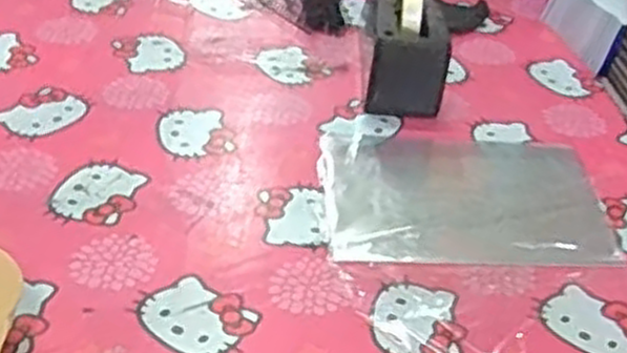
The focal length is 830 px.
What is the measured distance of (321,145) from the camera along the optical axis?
2.733ft

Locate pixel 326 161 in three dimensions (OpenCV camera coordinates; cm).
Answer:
(1.2, -1.5, 81.2)

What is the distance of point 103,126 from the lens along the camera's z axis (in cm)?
83.3

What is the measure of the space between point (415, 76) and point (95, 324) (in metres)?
0.407

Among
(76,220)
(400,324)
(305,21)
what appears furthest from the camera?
(305,21)

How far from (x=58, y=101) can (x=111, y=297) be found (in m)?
0.287

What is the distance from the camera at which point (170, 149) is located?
0.809 m

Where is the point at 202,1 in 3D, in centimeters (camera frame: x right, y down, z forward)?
(-14.0, -22.0, 105.3)

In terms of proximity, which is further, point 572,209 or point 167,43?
point 167,43

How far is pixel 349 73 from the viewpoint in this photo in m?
0.943

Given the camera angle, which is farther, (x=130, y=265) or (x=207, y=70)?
(x=207, y=70)

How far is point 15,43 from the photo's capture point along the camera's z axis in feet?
3.079

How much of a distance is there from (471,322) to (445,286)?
4.1cm

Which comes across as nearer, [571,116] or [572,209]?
[572,209]

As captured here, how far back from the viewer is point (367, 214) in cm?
75.0

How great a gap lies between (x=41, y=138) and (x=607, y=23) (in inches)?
25.42

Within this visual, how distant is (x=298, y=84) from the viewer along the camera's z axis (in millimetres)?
925

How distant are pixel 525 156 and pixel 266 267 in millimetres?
319

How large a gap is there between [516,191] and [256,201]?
9.88 inches

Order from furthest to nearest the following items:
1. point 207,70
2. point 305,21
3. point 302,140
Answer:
point 305,21 → point 207,70 → point 302,140

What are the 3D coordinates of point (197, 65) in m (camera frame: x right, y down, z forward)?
(-0.130, -0.124, 0.940)

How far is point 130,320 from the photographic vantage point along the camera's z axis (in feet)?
2.100

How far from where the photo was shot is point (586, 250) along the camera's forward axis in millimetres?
741
